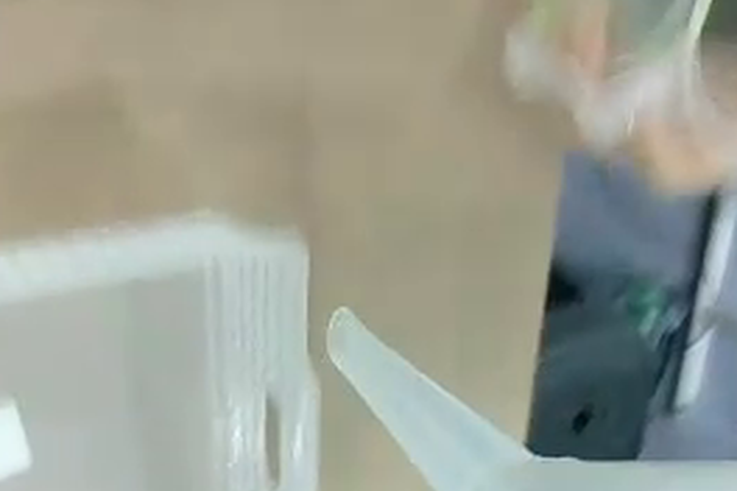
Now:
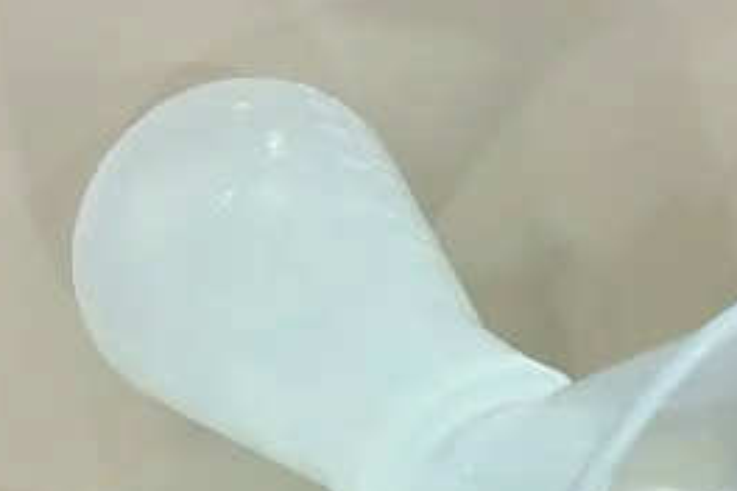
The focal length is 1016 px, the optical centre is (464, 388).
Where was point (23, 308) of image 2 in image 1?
out of view
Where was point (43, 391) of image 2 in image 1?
out of view
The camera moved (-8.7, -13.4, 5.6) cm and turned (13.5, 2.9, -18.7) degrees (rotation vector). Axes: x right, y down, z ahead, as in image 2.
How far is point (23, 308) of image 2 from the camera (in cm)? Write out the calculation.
Match in image 1: out of view, so can't triangulate
Depth ≈ 28.5 cm
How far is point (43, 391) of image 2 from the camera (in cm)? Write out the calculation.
Match in image 1: out of view, so can't triangulate
Depth ≈ 29.8 cm
